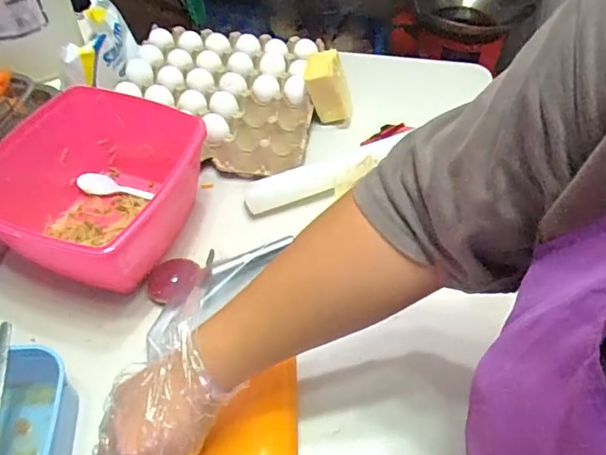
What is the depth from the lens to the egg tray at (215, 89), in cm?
72.1
